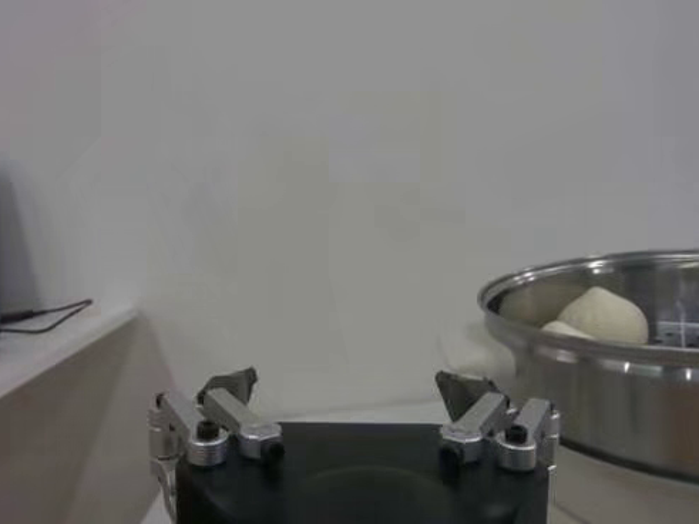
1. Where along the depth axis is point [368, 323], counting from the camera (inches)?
27.2 inches
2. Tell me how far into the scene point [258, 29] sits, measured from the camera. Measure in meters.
0.641 meters
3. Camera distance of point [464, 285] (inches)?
26.8 inches
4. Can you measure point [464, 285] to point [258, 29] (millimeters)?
461 millimeters
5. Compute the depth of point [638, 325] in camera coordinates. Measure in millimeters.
436 millimeters
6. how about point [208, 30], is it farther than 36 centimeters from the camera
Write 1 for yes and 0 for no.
1
